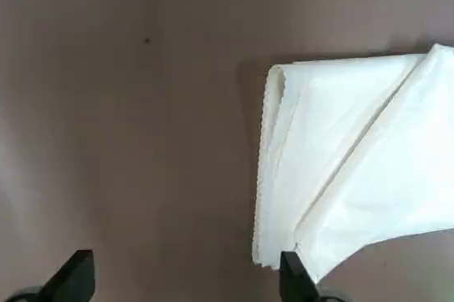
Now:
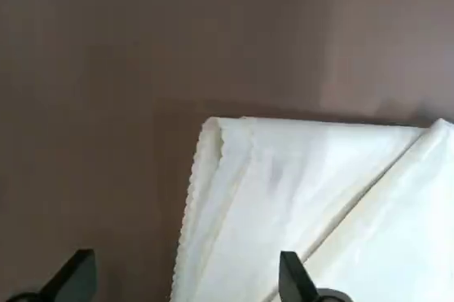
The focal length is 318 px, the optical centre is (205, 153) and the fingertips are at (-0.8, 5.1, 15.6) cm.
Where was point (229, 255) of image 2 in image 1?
[292, 161]
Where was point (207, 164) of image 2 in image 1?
[273, 98]
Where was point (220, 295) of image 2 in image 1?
[289, 189]
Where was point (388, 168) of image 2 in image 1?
[399, 88]
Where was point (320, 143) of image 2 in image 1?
[349, 75]
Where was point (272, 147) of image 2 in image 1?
[317, 81]
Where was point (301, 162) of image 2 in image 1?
[337, 89]
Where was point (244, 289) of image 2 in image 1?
[304, 184]
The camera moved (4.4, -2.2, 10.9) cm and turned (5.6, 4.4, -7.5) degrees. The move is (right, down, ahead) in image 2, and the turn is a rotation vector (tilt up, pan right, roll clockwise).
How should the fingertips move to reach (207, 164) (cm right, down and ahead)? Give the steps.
In image 1: (273, 98)
Lens distortion: small
With the camera's turn undone = (273, 98) rotated by (-5.6, -4.4, 7.5) degrees = (252, 138)
Disparity in x = 252 − 207 = 45 px
Pixels from centre = 252 − 205 = 47 px
Depth = (focal length × move right − pixels from centre × move ahead) / disparity = (318 × 4.4 − 47 × 10.9) / 45 = (1399.2 − 512.3) / 45 = 886.9 / 45 = 19.7 cm
Right of the camera = (x − centre x) × depth / focal length = (207 − 205) × 19.7 / 318 = 0.1 cm
Down from the camera = (y − centre y) × depth / focal length = (164 − 153) × 19.7 / 318 = 0.7 cm
From the fingertips = (right, down, depth) − fingertips = (0.1, 0.7, 19.7) − (-0.8, 5.1, 15.6) = (0.9, -4.4, 4.1) cm
Between the fingers? no
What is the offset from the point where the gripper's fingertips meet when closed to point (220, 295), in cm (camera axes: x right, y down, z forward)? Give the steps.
In image 1: (289, 189)
Lens distortion: small
With the camera's turn undone = (289, 189) rotated by (-5.6, -4.4, 7.5) degrees = (257, 229)
Disparity in y = 229 − 295 = -66 px
Pixels from centre = 229 − 153 = 76 px
Depth = (focal length × move down − pixels from centre × move ahead) / disparity = (318 × (-2.2) − 76 × 10.9) / (-66) = (-699.6 − 828.4) / (-66) = -1528 / (-66) = 23.2 cm
Right of the camera = (x − centre x) × depth / focal length = (220 − 205) × 23.2 / 318 = 1.1 cm
Down from the camera = (y − centre y) × depth / focal length = (295 − 153) × 23.2 / 318 = 10.4 cm
From the fingertips = (right, down, depth) − fingertips = (1.1, 10.4, 23.2) − (-0.8, 5.1, 15.6) = (1.9, 5.3, 7.6) cm
Between the fingers? no
